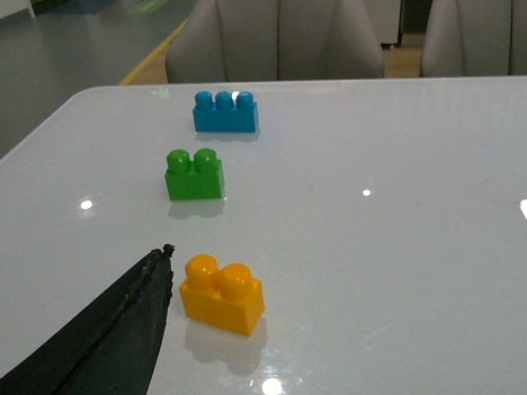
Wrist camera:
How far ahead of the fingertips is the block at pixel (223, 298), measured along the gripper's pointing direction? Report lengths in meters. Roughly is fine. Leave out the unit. 0.18
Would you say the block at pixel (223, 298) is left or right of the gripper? left
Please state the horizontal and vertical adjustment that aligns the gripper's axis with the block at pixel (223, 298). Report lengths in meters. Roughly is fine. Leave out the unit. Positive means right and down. (-0.07, 0.22)
